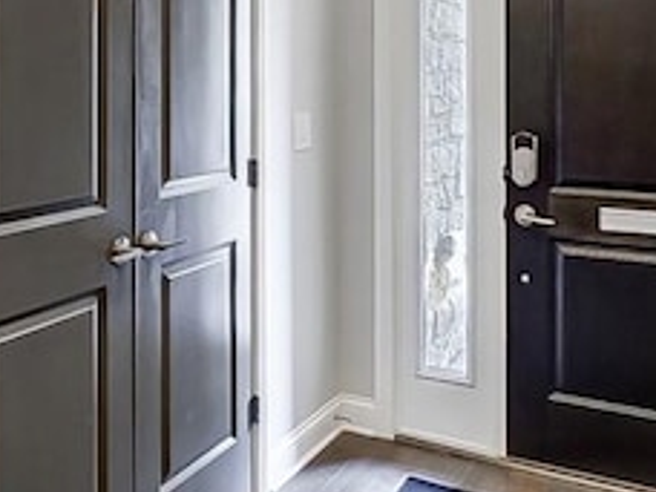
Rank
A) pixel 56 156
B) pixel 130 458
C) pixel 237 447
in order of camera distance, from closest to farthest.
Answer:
1. pixel 56 156
2. pixel 130 458
3. pixel 237 447

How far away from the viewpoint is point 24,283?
181 cm

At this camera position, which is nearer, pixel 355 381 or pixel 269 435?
pixel 269 435

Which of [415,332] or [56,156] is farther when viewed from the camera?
[415,332]

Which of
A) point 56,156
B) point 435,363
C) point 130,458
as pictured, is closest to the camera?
point 56,156

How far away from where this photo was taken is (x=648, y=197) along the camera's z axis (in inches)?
115

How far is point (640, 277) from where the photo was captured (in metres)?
2.99

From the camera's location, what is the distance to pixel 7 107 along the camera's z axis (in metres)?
1.70

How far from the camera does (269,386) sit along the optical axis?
293 centimetres

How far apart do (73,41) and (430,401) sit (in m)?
2.06

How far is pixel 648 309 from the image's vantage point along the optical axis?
3.00m

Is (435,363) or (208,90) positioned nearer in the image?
(208,90)

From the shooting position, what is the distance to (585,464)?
3177 millimetres

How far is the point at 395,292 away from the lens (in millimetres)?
3354

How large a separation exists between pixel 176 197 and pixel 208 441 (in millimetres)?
753

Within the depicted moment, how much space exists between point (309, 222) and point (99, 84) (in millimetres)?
1323

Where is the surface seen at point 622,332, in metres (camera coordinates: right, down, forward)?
(0.96, 0.26, 3.04)

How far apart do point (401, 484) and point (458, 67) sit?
147 cm

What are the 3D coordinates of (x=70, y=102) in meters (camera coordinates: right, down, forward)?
(-0.59, -0.33, 1.87)

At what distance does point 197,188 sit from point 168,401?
59cm

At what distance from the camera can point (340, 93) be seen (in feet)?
10.8

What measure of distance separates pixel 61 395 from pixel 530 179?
5.94 feet

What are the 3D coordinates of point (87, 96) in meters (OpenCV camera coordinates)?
(-0.57, -0.35, 1.93)
